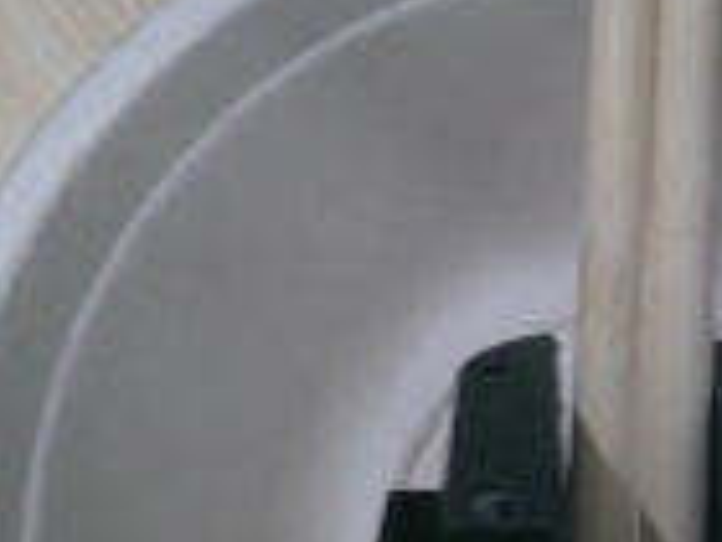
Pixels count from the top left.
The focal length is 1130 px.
### Of the surface at (141, 410) and the surface at (384, 467), is the latter farther from the camera?
yes

### How much distance separates the camera from the surface at (188, 255) in centimeters? Leave out the unit.
12.1

### What is the distance between the camera and the surface at (183, 467) in centimeters? Leave out the unit.
12.3

### Would you say the surface at (172, 523) lies more than 20 cm from where the camera is?
no

### How much farther into the scene does the surface at (420, 410) lie than the surface at (33, 492) in centimeters? Leave out the unit.
3.2

### Any idea how far the surface at (183, 467) is from the surface at (384, 467) in centimeters? Leave out the unit.
2.8

